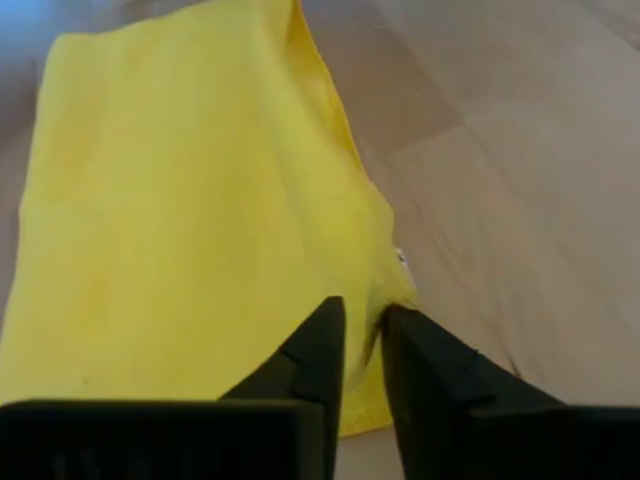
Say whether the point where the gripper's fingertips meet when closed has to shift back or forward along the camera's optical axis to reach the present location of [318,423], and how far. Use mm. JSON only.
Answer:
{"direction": "back", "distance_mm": 57}

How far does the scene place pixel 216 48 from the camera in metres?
0.247

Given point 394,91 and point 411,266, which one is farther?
point 394,91

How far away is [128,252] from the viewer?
20.5cm

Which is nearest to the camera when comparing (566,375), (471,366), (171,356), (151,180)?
(471,366)

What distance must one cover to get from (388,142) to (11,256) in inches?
8.40

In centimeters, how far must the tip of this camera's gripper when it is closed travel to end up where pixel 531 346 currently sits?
8.3

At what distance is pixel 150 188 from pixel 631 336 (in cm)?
21.7

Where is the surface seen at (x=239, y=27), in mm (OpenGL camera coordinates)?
(-46, 122, -248)

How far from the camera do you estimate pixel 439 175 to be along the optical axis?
8.00 inches

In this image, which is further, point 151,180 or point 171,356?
point 151,180

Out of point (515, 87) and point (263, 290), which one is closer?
point (263, 290)

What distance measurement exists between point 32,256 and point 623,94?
0.301 m

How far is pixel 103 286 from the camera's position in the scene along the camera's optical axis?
200 millimetres

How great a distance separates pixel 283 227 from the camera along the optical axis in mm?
184

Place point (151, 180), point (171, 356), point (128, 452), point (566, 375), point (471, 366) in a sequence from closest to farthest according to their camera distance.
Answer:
point (128, 452) < point (471, 366) < point (566, 375) < point (171, 356) < point (151, 180)

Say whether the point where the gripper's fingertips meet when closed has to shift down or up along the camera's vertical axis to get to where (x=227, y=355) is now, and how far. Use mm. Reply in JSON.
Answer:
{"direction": "down", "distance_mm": 26}

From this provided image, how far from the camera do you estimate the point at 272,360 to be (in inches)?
2.78

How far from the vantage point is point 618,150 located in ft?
0.624

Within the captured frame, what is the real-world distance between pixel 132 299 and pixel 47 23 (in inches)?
12.00

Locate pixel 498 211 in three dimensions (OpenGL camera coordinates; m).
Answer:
(0.078, 0.012, -0.187)

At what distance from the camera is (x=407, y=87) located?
0.237 m

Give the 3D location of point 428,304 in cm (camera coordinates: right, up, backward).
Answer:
(4.4, -2.6, -17.3)

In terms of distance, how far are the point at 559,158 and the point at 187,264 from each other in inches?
6.90

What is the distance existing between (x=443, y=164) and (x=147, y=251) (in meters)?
0.146

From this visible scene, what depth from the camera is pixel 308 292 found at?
168mm

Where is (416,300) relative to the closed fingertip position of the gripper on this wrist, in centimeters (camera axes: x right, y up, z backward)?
(2.7, -0.4, -6.5)
